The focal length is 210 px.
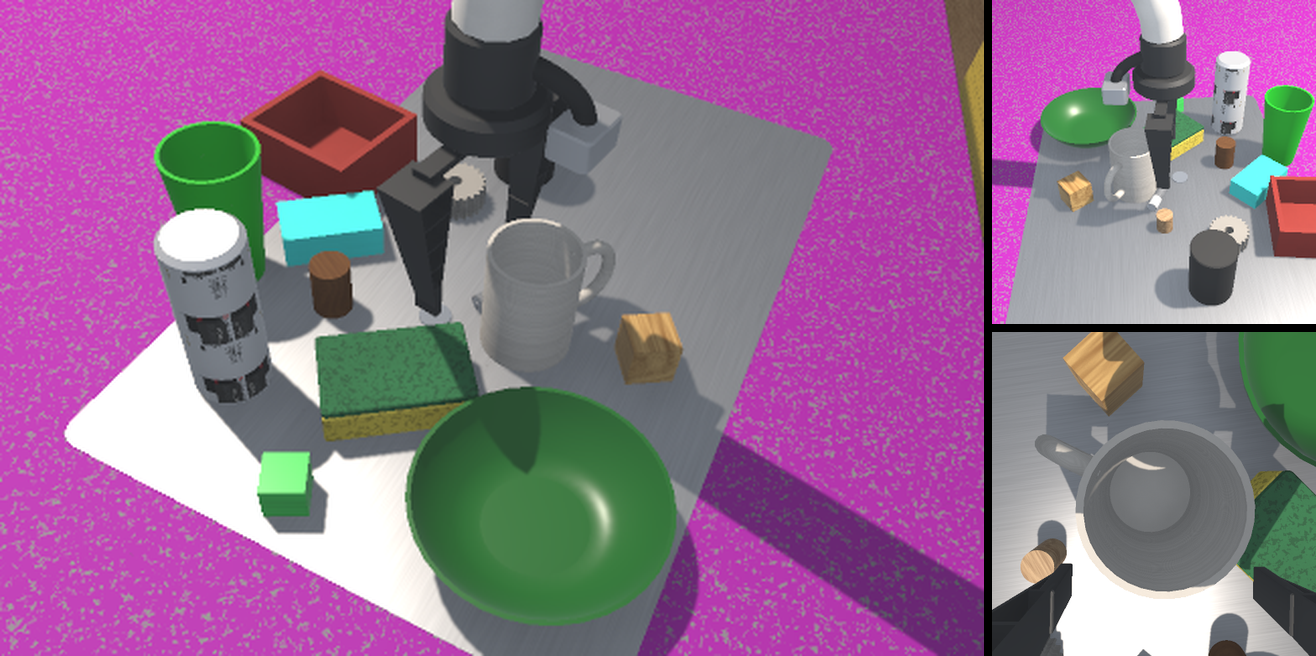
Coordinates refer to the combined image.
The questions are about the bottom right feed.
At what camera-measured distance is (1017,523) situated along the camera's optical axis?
16.1 cm

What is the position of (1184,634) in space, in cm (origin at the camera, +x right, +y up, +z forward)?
(2.3, -11.1, 18.2)

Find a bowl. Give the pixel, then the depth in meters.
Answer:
(1313,353), 0.165 meters

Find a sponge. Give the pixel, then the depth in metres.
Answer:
(1306, 542), 0.148 metres

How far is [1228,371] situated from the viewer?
165mm

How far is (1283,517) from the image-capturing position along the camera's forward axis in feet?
0.475

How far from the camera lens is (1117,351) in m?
0.122

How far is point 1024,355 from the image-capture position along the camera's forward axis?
0.148 m

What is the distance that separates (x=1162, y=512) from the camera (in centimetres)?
16.6

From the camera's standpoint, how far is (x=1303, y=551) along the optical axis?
0.486ft

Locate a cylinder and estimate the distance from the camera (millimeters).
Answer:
[1043,560], 140 millimeters

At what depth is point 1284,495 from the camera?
0.143 m

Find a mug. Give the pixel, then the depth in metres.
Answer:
(1160, 506), 0.166 metres

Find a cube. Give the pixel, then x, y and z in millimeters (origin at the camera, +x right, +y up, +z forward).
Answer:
[1106, 367], at (-30, 78, 122)
